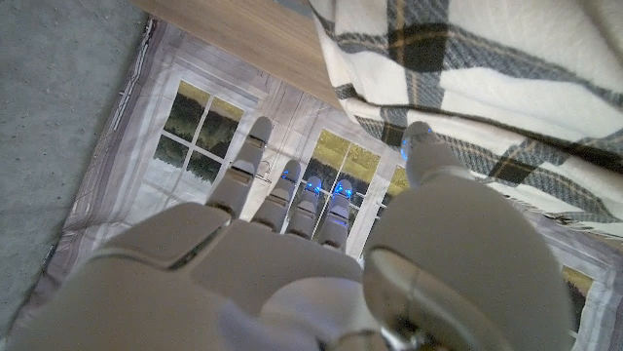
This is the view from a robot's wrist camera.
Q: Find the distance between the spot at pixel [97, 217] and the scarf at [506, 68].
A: 78.9 cm
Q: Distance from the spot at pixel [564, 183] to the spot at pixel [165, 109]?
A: 73.7 cm
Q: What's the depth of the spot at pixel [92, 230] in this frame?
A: 53.3 cm
